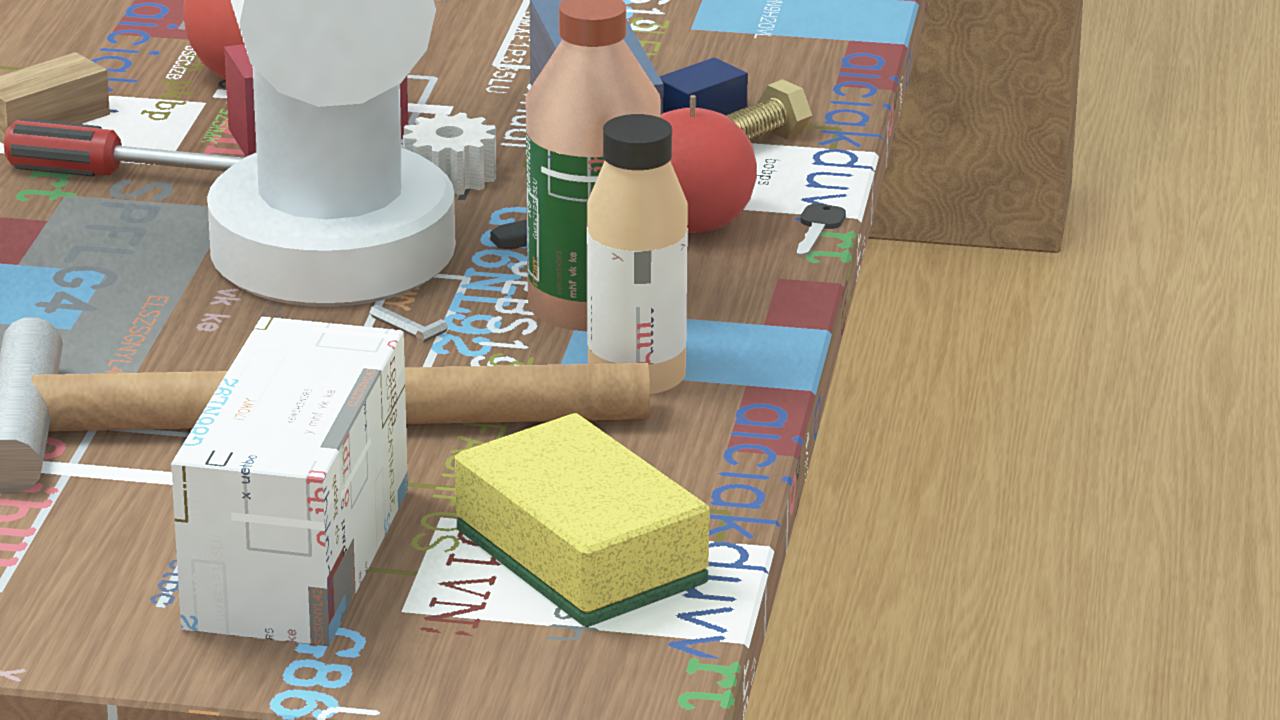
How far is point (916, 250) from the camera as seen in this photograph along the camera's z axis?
3606mm

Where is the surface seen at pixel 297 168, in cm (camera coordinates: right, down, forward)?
(-15.7, -8.8, 180.4)

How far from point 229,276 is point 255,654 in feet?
1.042

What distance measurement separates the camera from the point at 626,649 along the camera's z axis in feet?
5.102

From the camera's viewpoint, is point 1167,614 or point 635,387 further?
point 1167,614

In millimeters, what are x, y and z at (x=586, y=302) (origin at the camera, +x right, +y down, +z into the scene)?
(-24, -26, 1785)

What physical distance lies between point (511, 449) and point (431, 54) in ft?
1.604

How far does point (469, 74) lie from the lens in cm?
204.2

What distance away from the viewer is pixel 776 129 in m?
1.970

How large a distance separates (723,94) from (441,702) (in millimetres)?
544

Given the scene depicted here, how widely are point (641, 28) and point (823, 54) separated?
0.101 m

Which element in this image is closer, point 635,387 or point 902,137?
point 635,387

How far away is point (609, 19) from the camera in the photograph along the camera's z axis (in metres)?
1.737

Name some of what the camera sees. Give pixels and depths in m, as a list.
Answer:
- gear [456, 148]: 1.908 m
- hex key [408, 324]: 1.786 m

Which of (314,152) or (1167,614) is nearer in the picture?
(314,152)

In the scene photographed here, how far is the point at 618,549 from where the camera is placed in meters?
1.561

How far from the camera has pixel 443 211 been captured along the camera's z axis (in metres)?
1.828

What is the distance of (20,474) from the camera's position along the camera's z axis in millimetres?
1656
